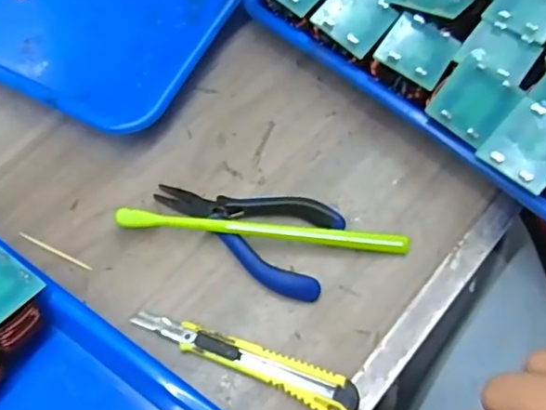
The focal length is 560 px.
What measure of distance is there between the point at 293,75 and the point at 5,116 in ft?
0.73

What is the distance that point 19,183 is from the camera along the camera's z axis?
1.283 feet

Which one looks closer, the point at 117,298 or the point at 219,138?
the point at 117,298

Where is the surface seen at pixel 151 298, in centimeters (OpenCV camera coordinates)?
(-7.9, 6.1, 35.6)

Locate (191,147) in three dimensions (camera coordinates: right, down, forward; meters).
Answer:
(-0.059, -0.041, 0.404)

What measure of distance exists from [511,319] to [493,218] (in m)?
0.10

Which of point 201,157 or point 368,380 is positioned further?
point 201,157

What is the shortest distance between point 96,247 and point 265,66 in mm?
189

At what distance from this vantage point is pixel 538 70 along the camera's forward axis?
377 mm

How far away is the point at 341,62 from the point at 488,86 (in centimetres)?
10.0

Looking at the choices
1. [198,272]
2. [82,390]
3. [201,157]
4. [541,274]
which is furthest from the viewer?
[541,274]

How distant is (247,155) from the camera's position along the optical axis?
0.40 metres

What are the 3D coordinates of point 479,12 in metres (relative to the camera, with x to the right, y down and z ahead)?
(0.145, -0.135, 0.409)

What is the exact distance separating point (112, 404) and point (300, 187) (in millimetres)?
186

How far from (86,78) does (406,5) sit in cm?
24.0

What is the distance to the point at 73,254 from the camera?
0.37 metres

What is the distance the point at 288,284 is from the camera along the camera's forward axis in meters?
0.35

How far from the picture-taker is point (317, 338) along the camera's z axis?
0.34m

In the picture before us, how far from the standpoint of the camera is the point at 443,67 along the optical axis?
380 mm

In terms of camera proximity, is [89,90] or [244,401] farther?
[89,90]

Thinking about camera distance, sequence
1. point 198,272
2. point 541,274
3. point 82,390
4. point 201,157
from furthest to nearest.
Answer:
1. point 541,274
2. point 201,157
3. point 198,272
4. point 82,390

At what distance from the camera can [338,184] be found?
392 millimetres

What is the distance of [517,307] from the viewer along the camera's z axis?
0.43 meters
